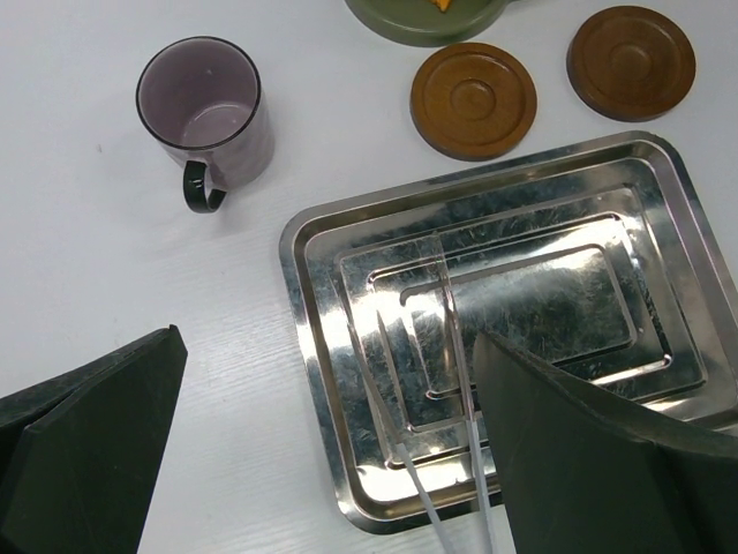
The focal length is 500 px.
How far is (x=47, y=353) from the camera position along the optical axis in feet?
1.275

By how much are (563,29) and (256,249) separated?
0.343 m

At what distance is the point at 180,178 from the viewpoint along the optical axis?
1.387 ft

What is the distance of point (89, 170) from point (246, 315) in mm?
190

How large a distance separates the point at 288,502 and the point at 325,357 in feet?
0.370

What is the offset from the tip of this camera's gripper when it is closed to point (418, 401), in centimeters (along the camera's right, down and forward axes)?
(4.9, 7.8, 24.1)

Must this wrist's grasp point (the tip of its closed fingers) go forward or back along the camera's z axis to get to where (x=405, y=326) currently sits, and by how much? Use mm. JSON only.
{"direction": "forward", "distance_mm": 254}

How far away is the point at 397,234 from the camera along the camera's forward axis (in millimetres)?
418

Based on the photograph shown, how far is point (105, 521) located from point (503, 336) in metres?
0.345

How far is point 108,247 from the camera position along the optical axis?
40.8 cm

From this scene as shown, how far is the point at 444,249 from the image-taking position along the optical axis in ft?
1.367

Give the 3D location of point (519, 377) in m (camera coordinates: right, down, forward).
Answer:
(0.033, 0.022, 0.112)

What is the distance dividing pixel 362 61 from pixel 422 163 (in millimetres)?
111

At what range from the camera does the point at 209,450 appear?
0.379 metres

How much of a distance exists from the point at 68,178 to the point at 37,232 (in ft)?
0.174

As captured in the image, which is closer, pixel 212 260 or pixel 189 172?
pixel 189 172

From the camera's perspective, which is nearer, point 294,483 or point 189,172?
point 189,172

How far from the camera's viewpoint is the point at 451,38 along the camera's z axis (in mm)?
454

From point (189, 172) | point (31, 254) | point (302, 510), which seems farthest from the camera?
point (31, 254)

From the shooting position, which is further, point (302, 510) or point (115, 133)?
point (115, 133)

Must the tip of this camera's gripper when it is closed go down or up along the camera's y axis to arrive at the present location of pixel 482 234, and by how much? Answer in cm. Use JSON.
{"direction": "up", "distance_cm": 5.3}

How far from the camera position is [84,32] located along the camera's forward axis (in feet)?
1.470

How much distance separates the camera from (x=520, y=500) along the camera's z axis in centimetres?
11.1

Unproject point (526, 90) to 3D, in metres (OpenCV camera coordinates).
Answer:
(0.136, -0.161, 0.441)

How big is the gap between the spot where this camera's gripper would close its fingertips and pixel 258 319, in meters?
0.264

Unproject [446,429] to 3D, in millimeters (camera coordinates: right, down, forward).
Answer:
(59, 118, 387)

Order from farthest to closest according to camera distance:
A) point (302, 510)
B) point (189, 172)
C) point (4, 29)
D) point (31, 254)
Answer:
point (4, 29)
point (31, 254)
point (302, 510)
point (189, 172)
